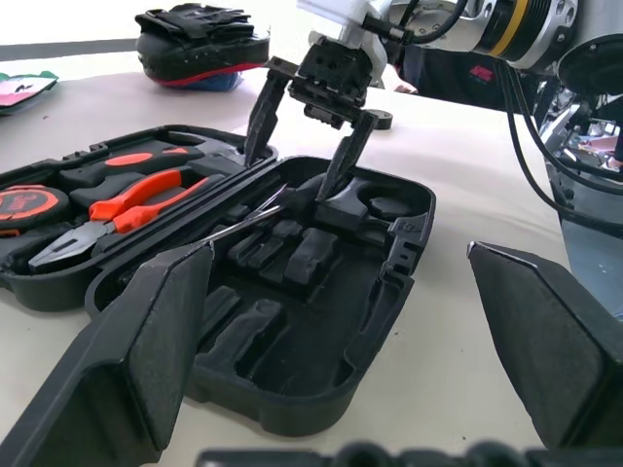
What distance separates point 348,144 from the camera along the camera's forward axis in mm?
280

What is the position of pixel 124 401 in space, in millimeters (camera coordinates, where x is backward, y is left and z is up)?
(-61, 30, -27)

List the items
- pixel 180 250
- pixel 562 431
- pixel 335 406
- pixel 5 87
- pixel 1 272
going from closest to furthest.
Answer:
pixel 562 431
pixel 180 250
pixel 335 406
pixel 1 272
pixel 5 87

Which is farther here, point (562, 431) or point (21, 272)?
point (21, 272)

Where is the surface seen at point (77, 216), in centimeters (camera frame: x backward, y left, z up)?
(-25.7, 15.9, 1.3)

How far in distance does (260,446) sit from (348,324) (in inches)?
2.91

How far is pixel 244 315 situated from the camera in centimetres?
17.9

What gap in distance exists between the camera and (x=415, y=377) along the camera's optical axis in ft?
0.613

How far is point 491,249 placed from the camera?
0.299ft

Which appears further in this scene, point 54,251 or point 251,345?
point 54,251

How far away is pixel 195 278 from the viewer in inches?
3.47

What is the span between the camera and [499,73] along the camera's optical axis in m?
0.341

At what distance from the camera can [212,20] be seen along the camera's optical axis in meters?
0.632

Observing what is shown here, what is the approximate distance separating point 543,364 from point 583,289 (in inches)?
0.62

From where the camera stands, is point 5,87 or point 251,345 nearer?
point 251,345

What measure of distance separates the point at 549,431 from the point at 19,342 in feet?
0.720

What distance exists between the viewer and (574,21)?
281mm

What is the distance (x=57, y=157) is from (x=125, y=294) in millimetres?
399

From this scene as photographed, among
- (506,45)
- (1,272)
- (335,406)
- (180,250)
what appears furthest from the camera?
(506,45)

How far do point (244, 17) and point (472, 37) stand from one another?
516mm

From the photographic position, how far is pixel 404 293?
0.640 feet

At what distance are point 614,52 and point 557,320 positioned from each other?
1.013 ft

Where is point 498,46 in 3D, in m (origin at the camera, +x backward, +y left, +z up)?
(-0.290, -0.145, 0.147)
